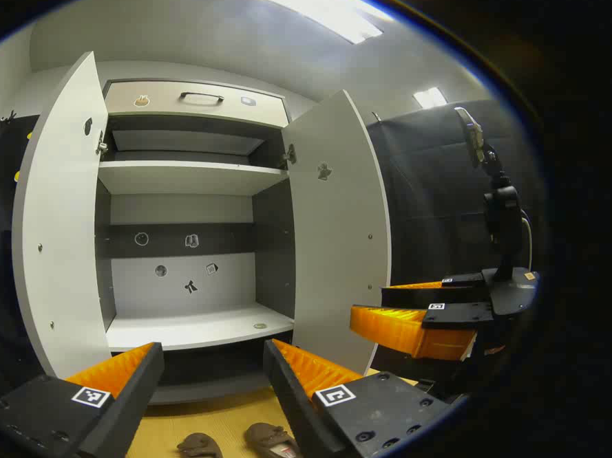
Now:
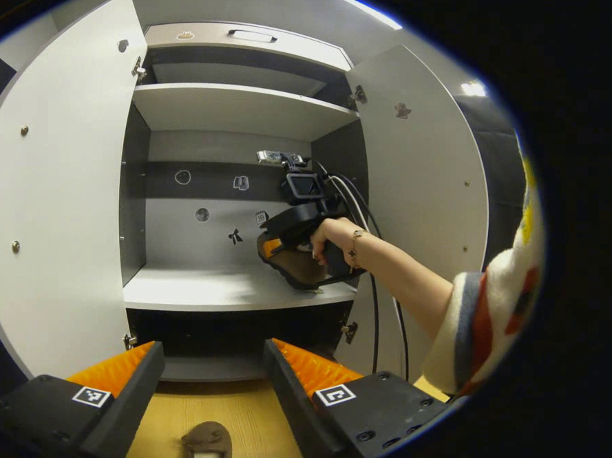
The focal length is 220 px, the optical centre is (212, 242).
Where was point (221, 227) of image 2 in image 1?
[177, 280]
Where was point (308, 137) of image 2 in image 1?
[248, 193]
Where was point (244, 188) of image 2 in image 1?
[195, 245]
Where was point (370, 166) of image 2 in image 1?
[299, 219]
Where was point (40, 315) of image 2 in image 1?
[65, 362]
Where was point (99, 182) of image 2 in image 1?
[83, 257]
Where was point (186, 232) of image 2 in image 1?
[149, 287]
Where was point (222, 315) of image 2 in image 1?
[188, 352]
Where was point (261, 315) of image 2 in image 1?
[220, 349]
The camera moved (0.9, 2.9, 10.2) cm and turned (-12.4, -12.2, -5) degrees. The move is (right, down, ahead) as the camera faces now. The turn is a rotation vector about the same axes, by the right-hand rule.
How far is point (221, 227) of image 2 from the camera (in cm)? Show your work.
Same point in image 1: (177, 280)
Lens distortion: too large to triangulate
Depth by eye ≈ 62.9 cm
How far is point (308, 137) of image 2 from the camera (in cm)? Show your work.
Same point in image 1: (248, 193)
Lens distortion: too large to triangulate
Depth by eye ≈ 56.0 cm
